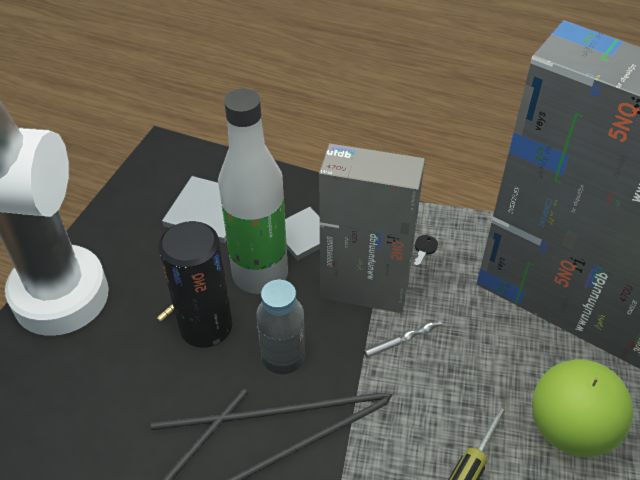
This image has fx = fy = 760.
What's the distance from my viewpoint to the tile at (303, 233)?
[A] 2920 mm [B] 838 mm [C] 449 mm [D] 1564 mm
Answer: [B] 838 mm
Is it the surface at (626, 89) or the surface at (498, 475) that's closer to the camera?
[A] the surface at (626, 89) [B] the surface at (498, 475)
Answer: [A] the surface at (626, 89)
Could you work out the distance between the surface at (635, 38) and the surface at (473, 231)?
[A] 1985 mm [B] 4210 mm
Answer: [A] 1985 mm
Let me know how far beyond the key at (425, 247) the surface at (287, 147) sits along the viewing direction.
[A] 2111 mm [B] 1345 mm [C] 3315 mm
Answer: [B] 1345 mm
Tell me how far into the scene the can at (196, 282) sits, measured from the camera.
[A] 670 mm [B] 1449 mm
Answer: [A] 670 mm
